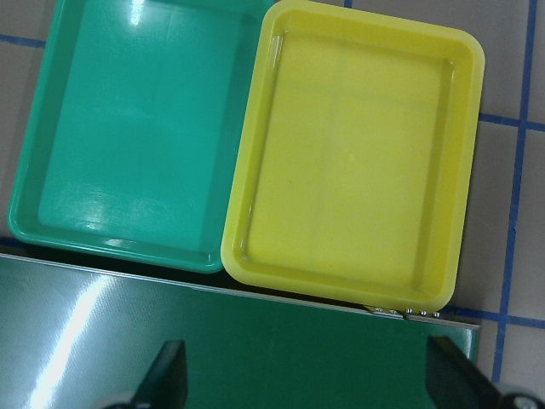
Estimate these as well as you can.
Question: How far must the end effector travel sideways and vertically to aim directly at the yellow tray located at column 347, row 204?
Answer: Approximately 0.073 m right and 0.023 m up.

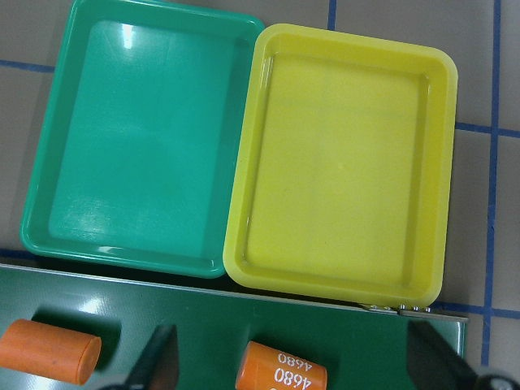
Question: How far must the end effector travel sideways and vertically to aim directly at the orange cylinder located at column 268, row 369?
Answer: Approximately 0.006 m left and 0.134 m down.

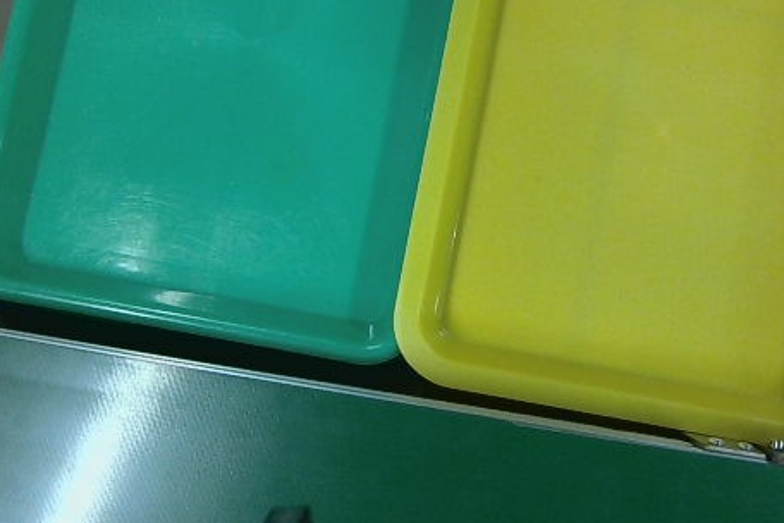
Question: How far must the end effector travel sideways and vertically to aim directly at the green tray located at column 215, row 90?
Answer: Approximately 0.172 m left and 0.105 m up.

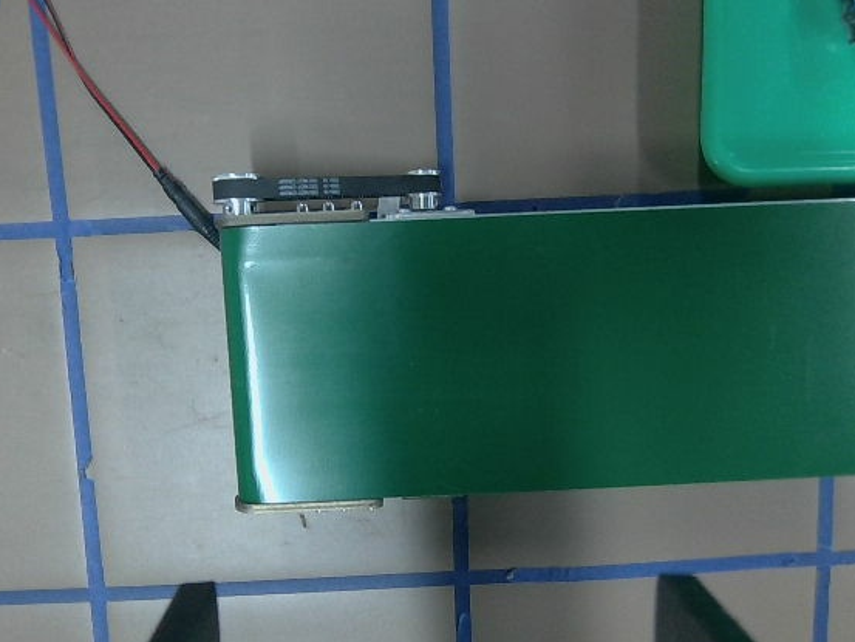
Question: How far must the end effector travel sideways and vertically to aim directly at the green tray located at column 784, row 71?
Answer: Approximately 0.230 m right and 0.184 m up.

